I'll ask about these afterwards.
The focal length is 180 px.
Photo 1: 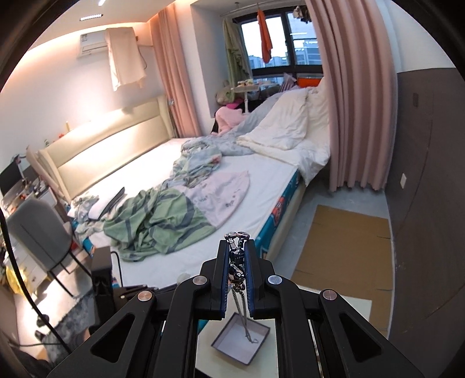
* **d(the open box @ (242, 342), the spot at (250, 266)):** 0.408 meters.
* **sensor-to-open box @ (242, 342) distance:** 0.339 meters.
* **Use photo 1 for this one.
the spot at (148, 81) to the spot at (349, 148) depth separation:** 0.576 meters.
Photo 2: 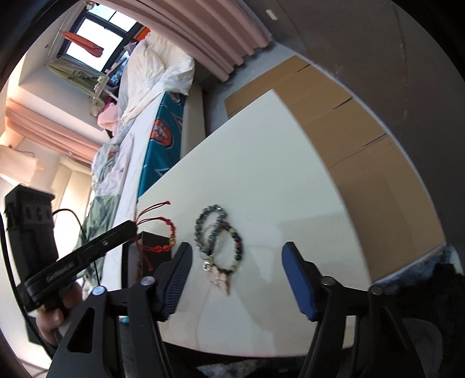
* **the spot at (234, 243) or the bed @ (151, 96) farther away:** The bed @ (151, 96).
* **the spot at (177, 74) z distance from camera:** 0.944 meters.
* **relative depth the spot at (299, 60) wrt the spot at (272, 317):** 0.738 meters.
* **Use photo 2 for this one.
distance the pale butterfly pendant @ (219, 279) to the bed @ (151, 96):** 1.201 meters.
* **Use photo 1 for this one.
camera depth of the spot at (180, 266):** 0.610 meters.
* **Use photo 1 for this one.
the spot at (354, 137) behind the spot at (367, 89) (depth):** 0.285 meters.
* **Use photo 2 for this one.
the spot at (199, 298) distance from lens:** 0.221 meters.
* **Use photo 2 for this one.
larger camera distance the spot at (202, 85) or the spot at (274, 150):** The spot at (202, 85).
